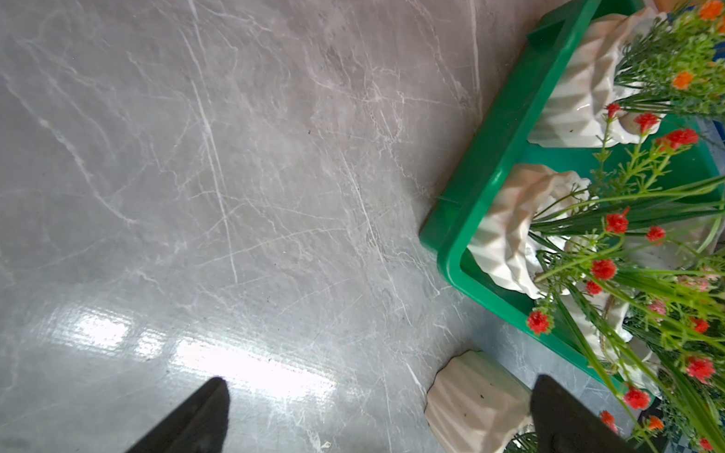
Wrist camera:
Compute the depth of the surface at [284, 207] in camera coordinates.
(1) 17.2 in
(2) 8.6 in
2
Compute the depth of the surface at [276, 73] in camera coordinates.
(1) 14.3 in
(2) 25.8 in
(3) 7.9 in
3
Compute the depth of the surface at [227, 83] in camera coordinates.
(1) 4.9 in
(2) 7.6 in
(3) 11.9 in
2
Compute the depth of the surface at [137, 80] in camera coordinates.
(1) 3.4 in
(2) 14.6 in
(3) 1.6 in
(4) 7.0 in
4
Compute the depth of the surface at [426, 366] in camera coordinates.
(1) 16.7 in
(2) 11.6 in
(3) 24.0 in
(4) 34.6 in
2
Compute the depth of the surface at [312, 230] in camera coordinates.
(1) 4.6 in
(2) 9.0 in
2
